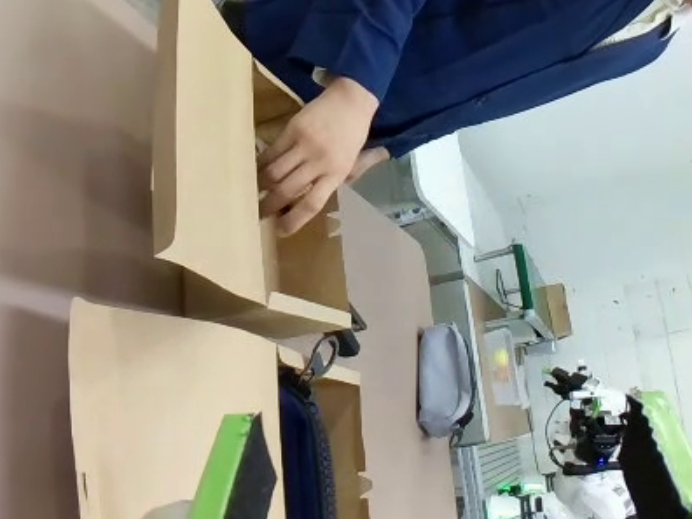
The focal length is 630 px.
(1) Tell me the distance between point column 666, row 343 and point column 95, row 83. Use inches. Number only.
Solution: 139.5
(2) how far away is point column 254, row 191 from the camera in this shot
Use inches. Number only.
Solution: 21.5
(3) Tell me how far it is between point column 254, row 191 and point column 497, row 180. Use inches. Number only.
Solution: 133.5
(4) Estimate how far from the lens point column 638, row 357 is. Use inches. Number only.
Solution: 132.0
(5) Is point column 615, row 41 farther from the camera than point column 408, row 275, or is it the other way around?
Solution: point column 408, row 275
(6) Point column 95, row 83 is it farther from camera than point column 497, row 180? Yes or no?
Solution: No
